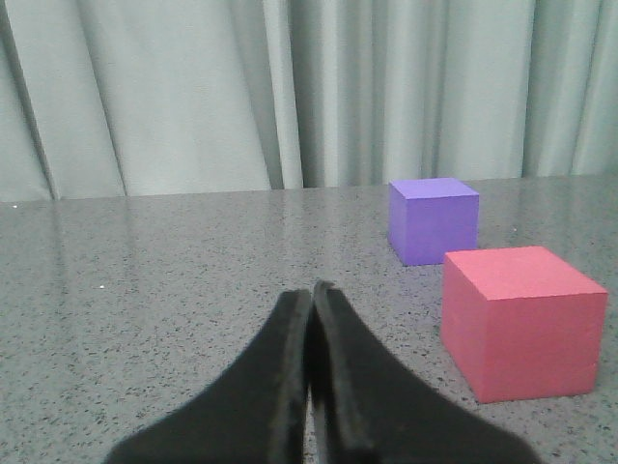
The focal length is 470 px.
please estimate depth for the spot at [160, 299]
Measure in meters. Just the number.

0.363

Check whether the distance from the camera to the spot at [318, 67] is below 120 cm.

Yes

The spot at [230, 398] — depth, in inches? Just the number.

2.7

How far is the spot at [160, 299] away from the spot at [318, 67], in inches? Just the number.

15.4

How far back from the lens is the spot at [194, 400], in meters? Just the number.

0.069

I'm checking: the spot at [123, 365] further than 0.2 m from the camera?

Yes

